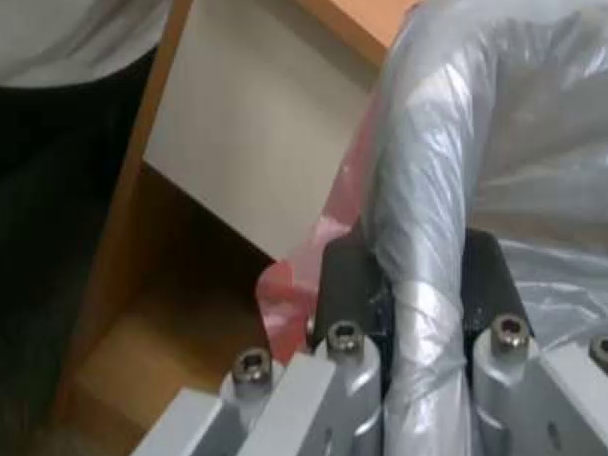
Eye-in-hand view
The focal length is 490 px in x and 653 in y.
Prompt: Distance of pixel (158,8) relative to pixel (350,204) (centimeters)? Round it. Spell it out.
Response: thirty-nine centimetres

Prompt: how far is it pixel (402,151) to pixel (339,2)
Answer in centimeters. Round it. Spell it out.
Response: twenty-three centimetres

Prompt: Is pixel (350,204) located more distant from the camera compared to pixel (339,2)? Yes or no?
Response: no

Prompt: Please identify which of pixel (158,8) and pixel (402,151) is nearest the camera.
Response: pixel (402,151)

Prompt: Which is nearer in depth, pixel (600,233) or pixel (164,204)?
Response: pixel (600,233)

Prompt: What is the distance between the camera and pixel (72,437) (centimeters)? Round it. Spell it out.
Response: fifty-five centimetres

